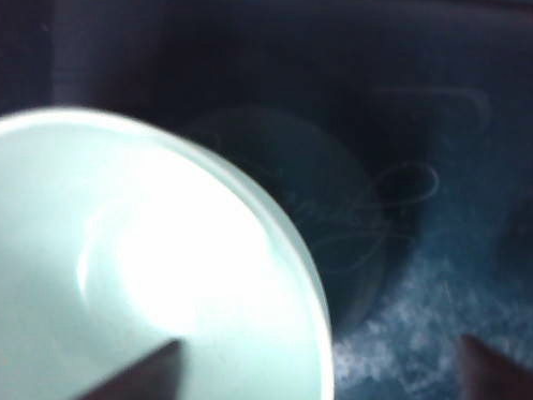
Determine the left-right offset of the dark teal plate at 151,291 from the fingertips.
left 5.7cm
How deep is the empty mint-green bowl at 130,302 relative to the fingertips, in the gripper's pointing direction?
3.9cm
camera to the dark teal plate at 151,291 distance pls
16.1cm
Which way is the empty mint-green bowl at 130,302 from the fingertips, left or right, and how far?
left 6.4cm
